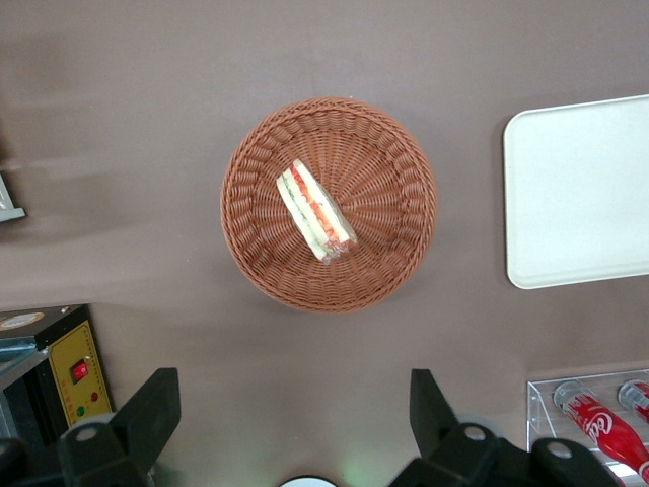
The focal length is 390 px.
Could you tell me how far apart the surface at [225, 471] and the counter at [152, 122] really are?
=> 592 mm
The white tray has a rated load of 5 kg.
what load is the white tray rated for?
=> 5 kg
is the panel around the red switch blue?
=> No, it's yellow
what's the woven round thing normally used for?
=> Holding or serving food
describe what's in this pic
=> A top-down view of a grey surface with a wrapped sandwich in a round wicker basket, a white tray to the right, red-labelled bottles in a clear container, a black and yellow machine at the left, and black gripper fingers at the bottom.
